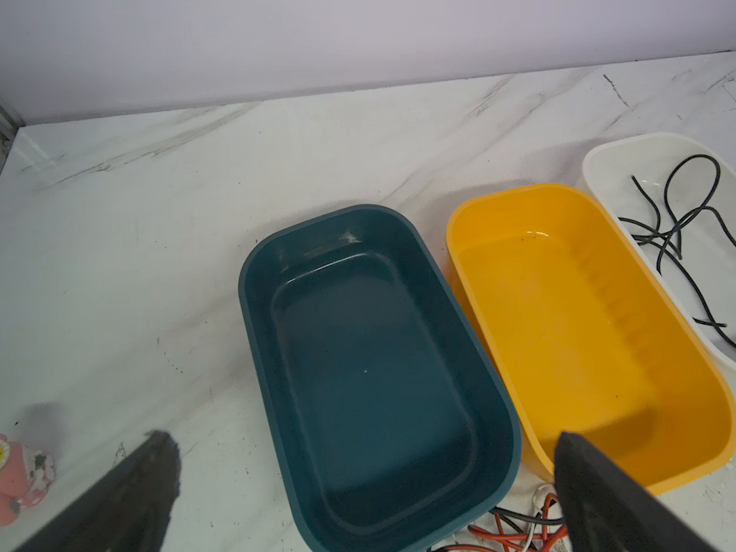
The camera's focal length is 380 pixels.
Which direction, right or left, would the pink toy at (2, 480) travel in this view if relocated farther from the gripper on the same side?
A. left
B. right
A. left
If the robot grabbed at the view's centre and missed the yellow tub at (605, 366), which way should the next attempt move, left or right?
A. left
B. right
B. right
